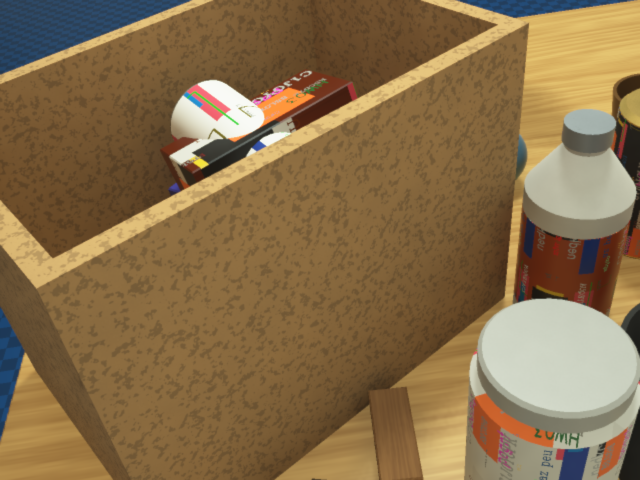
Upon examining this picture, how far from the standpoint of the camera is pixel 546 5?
3.095 metres

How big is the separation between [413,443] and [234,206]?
205 mm

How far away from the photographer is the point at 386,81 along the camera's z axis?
51.3cm

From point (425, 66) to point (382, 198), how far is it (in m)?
0.074

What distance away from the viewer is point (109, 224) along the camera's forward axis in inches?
20.07

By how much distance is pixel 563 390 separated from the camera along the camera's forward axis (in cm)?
31.9

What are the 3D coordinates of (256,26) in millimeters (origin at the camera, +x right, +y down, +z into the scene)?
(-46, -154, 516)

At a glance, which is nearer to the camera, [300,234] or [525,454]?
[525,454]

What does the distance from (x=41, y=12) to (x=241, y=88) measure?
3.563 m

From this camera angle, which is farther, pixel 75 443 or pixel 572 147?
pixel 75 443

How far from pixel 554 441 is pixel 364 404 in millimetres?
178

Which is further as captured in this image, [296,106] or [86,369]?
[296,106]

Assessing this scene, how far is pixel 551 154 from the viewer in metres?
0.456

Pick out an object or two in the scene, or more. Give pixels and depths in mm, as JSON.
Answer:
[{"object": "bottle", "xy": [575, 217], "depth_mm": 439}]

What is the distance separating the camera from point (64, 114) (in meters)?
0.451

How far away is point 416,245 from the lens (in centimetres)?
43.4

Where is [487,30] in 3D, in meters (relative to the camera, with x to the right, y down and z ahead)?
(0.095, -0.119, 0.405)

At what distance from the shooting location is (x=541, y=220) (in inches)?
17.96
